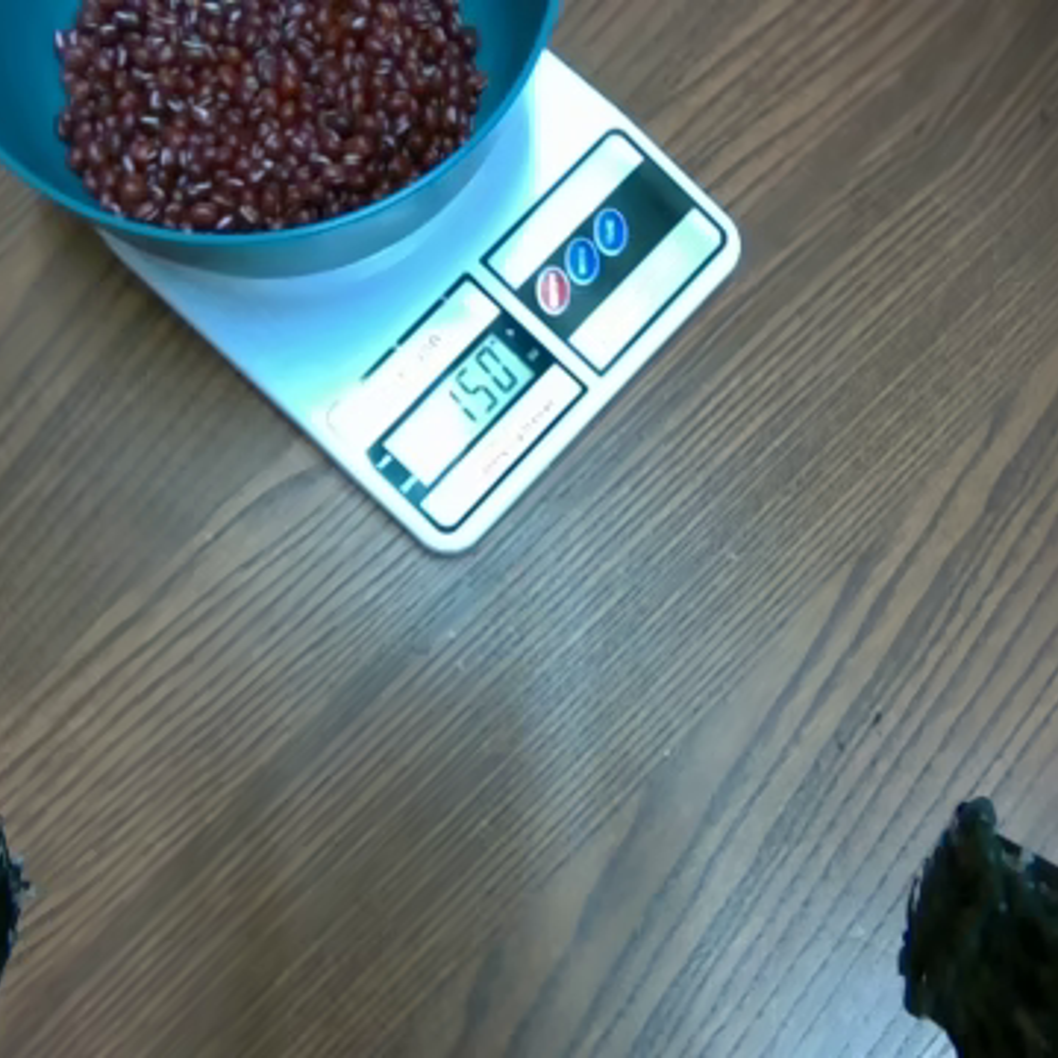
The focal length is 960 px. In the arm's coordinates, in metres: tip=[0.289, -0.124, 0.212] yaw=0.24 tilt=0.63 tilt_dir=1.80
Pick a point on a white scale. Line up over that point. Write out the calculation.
White scale: pixel (480, 336)
Where the gripper would land: (468, 751)
Gap right in the picture ~ 0.002 m
Gap up in the picture ~ 0.133 m
Picture right, in the arm's axes = (cos(yaw), sin(yaw)) = (cos(0.24), sin(0.24)) = (0.971, 0.238)
Picture up, in the arm's axes = (-sin(yaw), cos(yaw)) = (-0.238, 0.971)
Move = gap right * picture right + gap up * picture up = 0.002 * (0.971, 0.238) + 0.133 * (-0.238, 0.971) = (-0.030, 0.130) m
Goal = tip + move = (0.289, -0.124) + (-0.030, 0.130) = (0.259, 0.006) m
Length of the move = sqrt((-0.030)**2 + 0.130**2) = 0.133 m
Lined up already (within 0.02 m)? 0.133 >= 0.02, so no
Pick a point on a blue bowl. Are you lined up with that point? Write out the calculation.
Blue bowl: pixel (295, 251)
Where the gripper would land: (468, 751)
Gap right in the picture ~ -0.047 m
Gap up in the picture ~ 0.131 m
Picture right, in the arm's axes = (cos(yaw), sin(yaw)) = (cos(0.24), sin(0.24)) = (0.971, 0.238)
Picture up, in the arm's axes = (-sin(yaw), cos(yaw)) = (-0.238, 0.971)
Move = gap right * picture right + gap up * picture up = -0.047 * (0.971, 0.238) + 0.131 * (-0.238, 0.971) = (-0.077, 0.116) m
Goal = tip + move = (0.289, -0.124) + (-0.077, 0.116) = (0.212, -0.008) m
Length of the move = sqrt((-0.077)**2 + 0.116**2) = 0.139 m
Lined up (within 0.02 m)? 0.139 >= 0.02, so no
